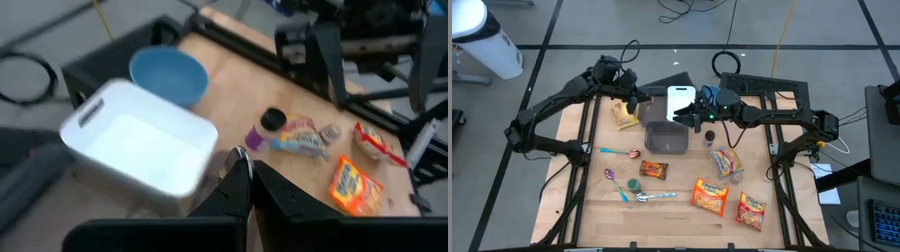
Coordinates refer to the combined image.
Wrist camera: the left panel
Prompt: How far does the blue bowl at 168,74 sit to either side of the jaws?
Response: left by 134 mm

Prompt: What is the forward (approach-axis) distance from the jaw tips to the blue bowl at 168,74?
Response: around 397 mm

